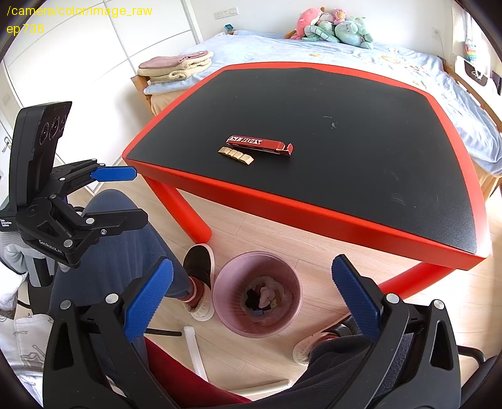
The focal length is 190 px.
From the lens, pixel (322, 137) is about 258 mm away.
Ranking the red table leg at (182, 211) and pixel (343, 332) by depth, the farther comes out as the red table leg at (182, 211).
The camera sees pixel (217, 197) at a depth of 268 mm.
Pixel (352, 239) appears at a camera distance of 196 mm.
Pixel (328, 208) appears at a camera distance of 194 mm.
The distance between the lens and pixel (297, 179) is 222 mm.
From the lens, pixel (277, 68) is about 467 mm away.
